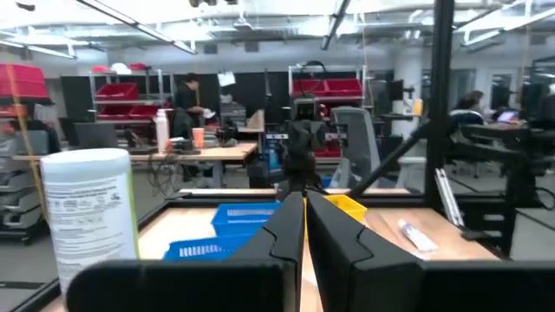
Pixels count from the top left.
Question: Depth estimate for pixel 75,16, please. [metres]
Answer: 4.230 metres

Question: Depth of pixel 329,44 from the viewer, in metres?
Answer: 4.539 metres

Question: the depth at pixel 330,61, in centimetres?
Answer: 456.1 centimetres

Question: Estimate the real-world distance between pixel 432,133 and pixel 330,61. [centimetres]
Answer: 415.3 centimetres

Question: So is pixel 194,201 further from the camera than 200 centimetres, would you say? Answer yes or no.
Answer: No

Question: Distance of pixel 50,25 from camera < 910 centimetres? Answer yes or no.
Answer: Yes

